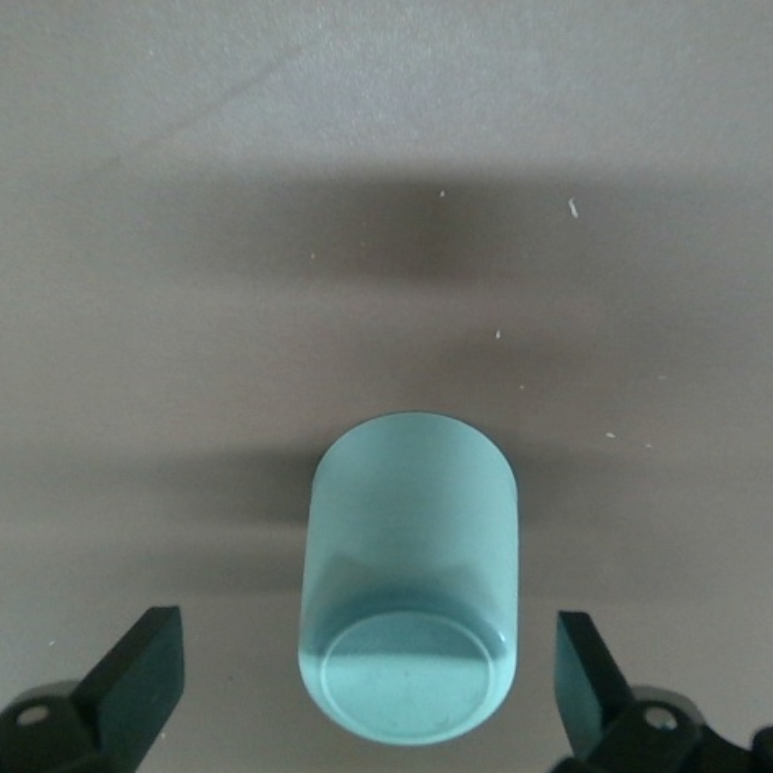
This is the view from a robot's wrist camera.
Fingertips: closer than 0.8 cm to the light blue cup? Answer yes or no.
No.
